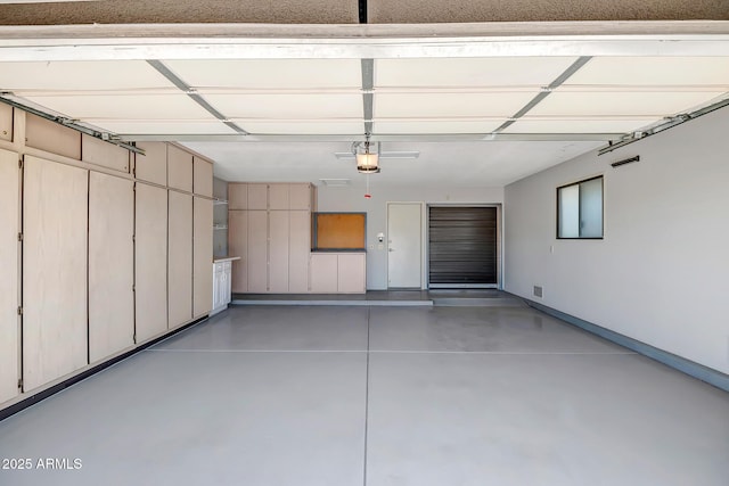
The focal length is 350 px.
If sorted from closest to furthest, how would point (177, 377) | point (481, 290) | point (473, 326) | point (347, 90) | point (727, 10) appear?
point (727, 10), point (347, 90), point (177, 377), point (473, 326), point (481, 290)

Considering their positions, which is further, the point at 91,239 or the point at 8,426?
the point at 91,239

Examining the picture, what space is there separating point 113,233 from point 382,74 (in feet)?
10.0

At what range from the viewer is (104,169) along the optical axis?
3340 mm

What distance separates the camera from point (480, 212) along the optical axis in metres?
8.30

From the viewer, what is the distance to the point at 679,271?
3.37 metres

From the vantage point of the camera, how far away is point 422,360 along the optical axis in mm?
3719

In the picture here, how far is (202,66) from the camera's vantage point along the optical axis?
1968 mm

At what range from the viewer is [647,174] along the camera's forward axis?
378 cm

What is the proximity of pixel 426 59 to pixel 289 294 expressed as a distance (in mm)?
6181

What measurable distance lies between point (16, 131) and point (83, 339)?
1765mm

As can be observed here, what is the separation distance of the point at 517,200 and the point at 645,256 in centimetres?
358

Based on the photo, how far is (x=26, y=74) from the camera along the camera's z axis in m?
2.04

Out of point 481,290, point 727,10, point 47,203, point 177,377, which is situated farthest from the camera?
point 481,290

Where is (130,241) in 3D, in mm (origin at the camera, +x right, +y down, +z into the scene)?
(-2453, -12, 3670)

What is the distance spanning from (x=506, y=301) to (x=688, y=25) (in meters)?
5.84

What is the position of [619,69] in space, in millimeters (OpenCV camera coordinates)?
(1455, -990, 2002)

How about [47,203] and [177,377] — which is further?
[177,377]

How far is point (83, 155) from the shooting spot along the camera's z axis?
123 inches

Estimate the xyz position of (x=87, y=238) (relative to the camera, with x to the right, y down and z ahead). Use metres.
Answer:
(-2.49, -0.04, 3.14)

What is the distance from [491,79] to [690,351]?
3233 mm

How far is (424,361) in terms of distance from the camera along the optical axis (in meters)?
3.69

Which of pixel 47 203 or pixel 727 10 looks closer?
pixel 727 10
